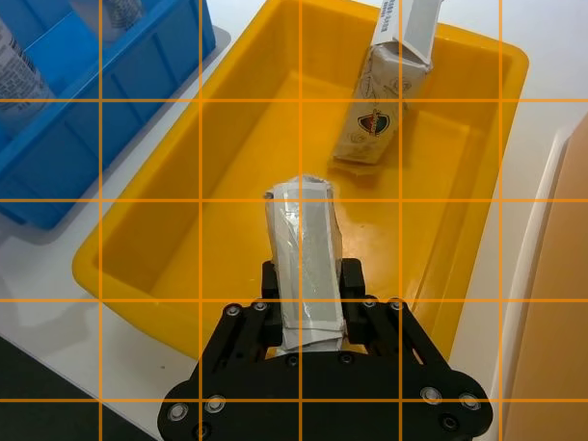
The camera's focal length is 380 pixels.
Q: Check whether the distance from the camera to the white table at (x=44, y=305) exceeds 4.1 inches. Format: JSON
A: {"result": true}
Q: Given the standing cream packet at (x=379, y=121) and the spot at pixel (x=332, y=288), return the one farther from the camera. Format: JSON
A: {"result": "standing cream packet at (x=379, y=121)"}
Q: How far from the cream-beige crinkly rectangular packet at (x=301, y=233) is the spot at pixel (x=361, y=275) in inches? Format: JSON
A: {"result_in": 1.4}
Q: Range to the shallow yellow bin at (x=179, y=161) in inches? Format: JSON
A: {"result_in": 8.9}
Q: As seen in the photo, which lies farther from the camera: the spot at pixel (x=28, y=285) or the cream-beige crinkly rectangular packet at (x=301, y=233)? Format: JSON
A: {"result": "spot at pixel (x=28, y=285)"}
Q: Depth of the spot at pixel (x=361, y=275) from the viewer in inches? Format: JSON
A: {"result_in": 6.3}
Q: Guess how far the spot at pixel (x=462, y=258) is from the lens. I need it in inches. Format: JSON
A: {"result_in": 7.2}
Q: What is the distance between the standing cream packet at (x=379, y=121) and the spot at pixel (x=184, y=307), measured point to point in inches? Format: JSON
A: {"result_in": 6.7}
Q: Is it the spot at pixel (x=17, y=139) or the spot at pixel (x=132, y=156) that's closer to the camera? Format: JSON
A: {"result": "spot at pixel (x=17, y=139)"}
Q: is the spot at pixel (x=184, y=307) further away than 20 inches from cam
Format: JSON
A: {"result": false}
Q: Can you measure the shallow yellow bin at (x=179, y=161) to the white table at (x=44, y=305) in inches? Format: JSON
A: {"result_in": 5.4}
